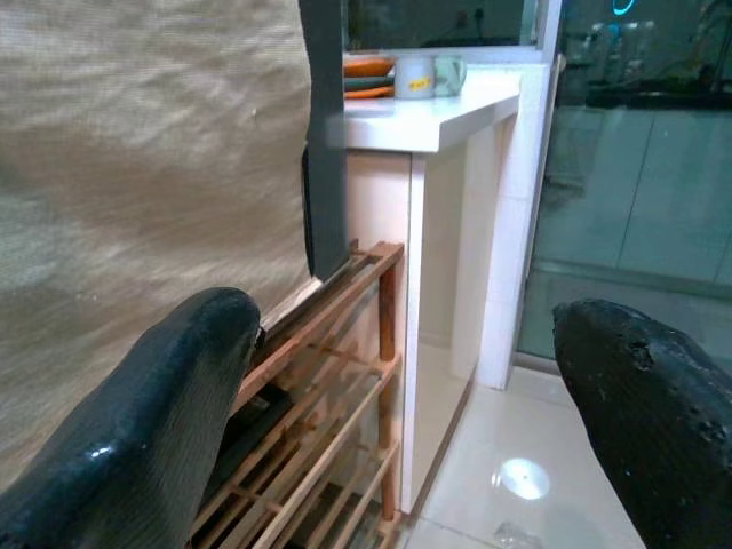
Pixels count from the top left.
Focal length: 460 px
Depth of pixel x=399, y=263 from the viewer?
65 cm
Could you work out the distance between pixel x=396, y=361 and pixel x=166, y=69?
55 cm
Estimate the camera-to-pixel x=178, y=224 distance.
28 cm
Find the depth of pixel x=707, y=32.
91 cm
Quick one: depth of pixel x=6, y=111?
19 cm
